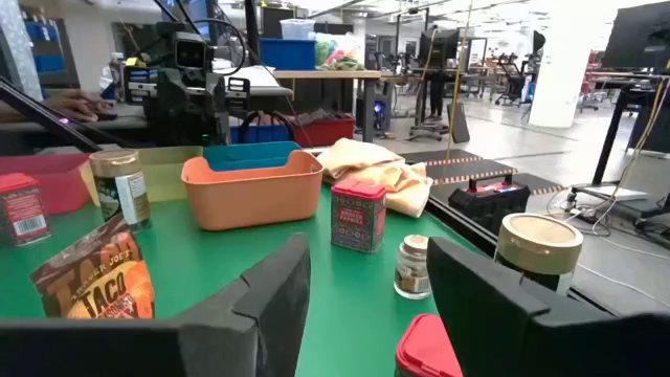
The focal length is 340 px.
fingertip-to-red-lidded paprika tin located at [426, 359] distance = 14.8 centimetres.
